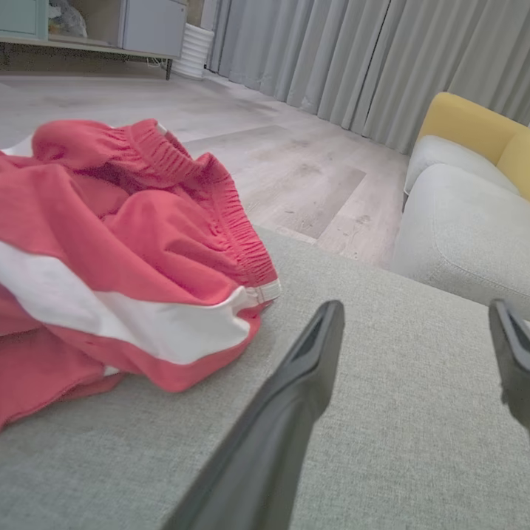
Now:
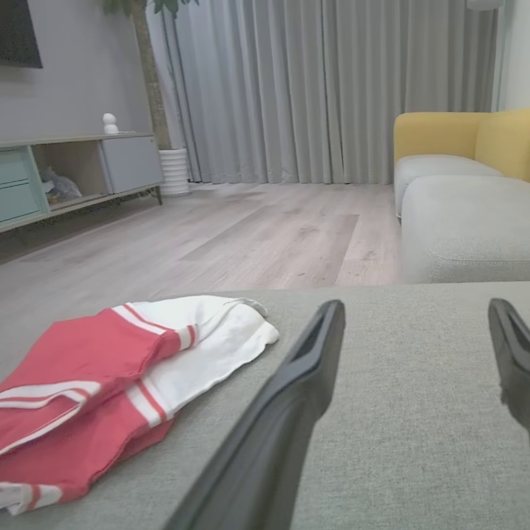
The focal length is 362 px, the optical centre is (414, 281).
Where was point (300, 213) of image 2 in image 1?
[308, 147]
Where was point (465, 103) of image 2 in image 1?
[507, 107]
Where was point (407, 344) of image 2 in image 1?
[410, 359]
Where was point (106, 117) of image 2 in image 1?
out of view
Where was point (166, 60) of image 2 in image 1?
out of view
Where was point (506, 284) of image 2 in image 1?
hidden
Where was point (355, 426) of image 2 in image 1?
[340, 447]
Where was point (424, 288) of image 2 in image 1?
[432, 294]
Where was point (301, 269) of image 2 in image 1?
[291, 206]
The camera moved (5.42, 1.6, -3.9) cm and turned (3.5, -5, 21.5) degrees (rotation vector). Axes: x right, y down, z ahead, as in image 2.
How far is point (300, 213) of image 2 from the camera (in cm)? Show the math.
Same point in image 1: (308, 147)
Lens distortion: small
Without the rotation = (308, 147) rotated by (-3.5, 5, -21.5) degrees = (307, 214)
Disparity in x = 307 - 300 = 7 px, too small to triangulate
Estimated depth ≈ 242.7 cm
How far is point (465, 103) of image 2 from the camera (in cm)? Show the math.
Same point in image 1: (507, 107)
Lens distortion: small
Without the rotation = (507, 107) rotated by (-3.5, 5, -21.5) degrees = (471, 103)
Disparity in x = 471 - 465 = 6 px, too small to triangulate
Estimated depth ≈ 351.2 cm
